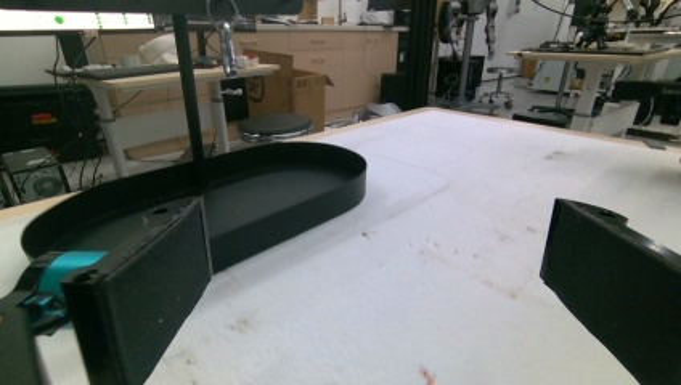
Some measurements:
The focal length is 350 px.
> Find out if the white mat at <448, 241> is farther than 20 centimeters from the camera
Yes
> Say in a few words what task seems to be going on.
Unclear; perhaps tabletop robot manipulation
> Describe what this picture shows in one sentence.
A robot gripper's two black jaws are over a white tabletop with a black, round-ended tray on it, in a cluttered lab with desks, a stool and a cardboard box behind.
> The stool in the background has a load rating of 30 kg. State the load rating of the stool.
The stool's load rating is 30 kg.
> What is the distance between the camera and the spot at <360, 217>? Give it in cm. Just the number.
32.1
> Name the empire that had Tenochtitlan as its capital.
Tenochtitlan was the capital of the Aztec Empire.
